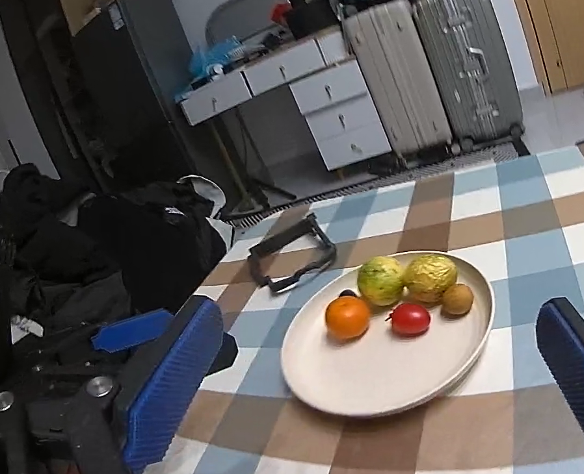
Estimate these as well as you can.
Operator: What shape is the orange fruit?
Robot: It is round, like a ball.
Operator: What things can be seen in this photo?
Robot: A pale dish of fruit and a black frame-like object on a checked cloth, with suitcases, a white desk with drawers and dark fabric behind, and gripper parts at the edges.
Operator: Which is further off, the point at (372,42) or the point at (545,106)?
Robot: the point at (545,106)
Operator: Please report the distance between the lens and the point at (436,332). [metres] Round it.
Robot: 0.4 metres
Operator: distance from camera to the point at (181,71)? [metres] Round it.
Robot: 2.7 metres
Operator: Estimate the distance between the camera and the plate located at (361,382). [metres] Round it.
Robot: 0.4 metres
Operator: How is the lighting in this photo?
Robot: Bright and fairly even indoor light.
